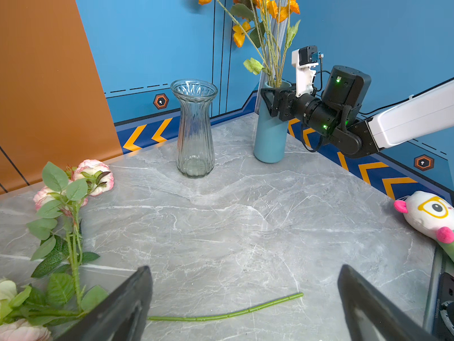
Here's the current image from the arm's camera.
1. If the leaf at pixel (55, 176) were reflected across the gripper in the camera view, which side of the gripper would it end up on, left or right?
right
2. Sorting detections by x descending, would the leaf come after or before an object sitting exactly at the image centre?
after
